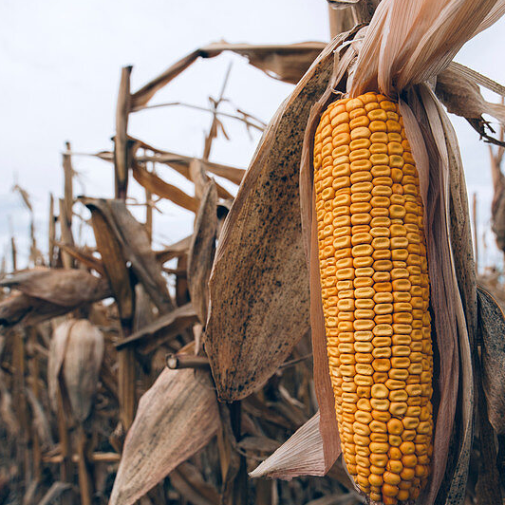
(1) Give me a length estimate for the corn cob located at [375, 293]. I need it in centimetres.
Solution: 16.8 cm
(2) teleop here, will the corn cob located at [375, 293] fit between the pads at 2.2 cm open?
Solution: no
